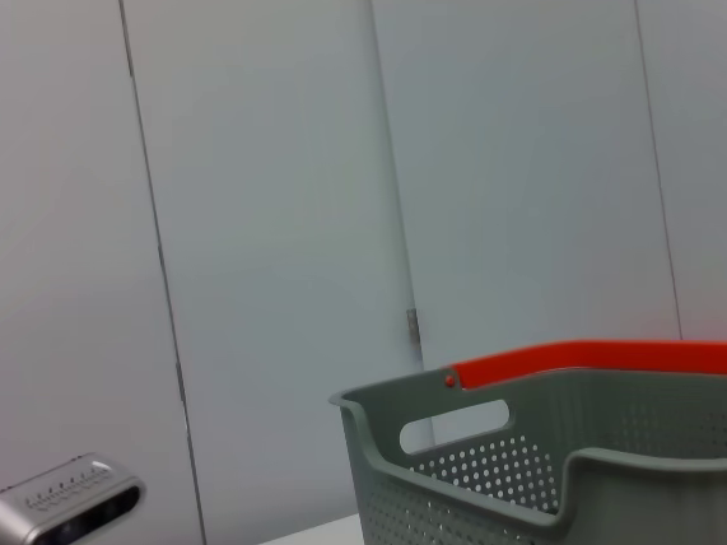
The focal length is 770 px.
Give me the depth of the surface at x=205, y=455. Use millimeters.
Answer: ~895mm.
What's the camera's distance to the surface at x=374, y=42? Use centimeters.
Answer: ~95.4cm.
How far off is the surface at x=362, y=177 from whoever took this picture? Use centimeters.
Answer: ~95.4cm.
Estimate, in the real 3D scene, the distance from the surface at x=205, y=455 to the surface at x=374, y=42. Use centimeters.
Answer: ~53.4cm.
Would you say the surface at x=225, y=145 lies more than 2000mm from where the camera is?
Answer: No.
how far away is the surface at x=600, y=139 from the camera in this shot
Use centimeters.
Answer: ~68.2cm.
